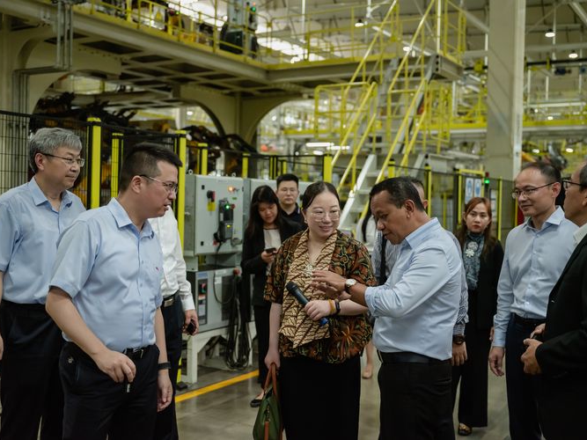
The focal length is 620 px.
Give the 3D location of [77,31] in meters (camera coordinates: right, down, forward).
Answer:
(-3.32, -2.89, 9.61)

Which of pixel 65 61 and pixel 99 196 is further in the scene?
pixel 65 61

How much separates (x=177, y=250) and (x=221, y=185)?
2456 millimetres

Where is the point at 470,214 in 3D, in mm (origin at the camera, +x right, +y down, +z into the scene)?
(1383, -45, 4853)

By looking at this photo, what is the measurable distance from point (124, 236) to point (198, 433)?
9.29 ft

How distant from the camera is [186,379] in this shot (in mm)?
6237

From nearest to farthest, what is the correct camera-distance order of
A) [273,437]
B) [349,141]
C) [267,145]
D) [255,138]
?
[273,437] < [349,141] < [255,138] < [267,145]

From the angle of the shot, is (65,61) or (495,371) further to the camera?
(65,61)

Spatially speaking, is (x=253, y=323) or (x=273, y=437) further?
(x=253, y=323)

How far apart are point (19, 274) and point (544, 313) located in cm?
290

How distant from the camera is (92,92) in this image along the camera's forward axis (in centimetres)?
1915

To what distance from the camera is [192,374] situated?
620 cm

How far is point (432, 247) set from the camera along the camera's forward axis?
284cm

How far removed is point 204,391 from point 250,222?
1698 millimetres

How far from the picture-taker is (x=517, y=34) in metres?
11.7

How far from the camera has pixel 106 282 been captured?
2.49 metres

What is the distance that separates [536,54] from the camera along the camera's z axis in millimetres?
20637

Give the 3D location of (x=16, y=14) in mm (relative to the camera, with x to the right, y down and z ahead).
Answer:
(-3858, -2861, 8744)

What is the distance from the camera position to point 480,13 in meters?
18.9

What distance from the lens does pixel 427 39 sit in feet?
41.5

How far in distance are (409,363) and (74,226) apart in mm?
1581

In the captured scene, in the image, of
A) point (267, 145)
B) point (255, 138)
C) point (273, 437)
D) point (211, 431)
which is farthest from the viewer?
point (267, 145)

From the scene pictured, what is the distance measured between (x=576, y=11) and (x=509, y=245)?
13.3m
